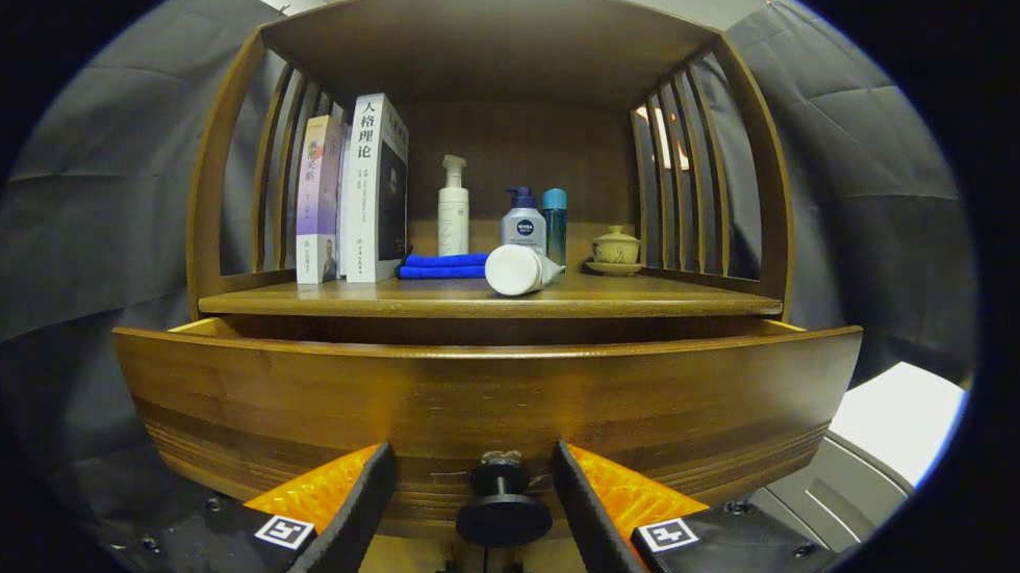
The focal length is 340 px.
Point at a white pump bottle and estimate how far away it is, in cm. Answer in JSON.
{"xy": [453, 208], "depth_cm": 43.9}
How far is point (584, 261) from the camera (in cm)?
56.6
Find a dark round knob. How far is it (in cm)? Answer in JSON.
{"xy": [503, 510], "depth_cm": 10.8}
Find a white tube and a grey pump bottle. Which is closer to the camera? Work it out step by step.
White tube: pixel (520, 269), depth ≈ 22.3 cm
Grey pump bottle: pixel (525, 222), depth ≈ 43.6 cm
Comparison: 22.3 < 43.6
Closer to the camera: white tube
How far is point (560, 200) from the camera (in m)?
0.450
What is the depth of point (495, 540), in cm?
10.8
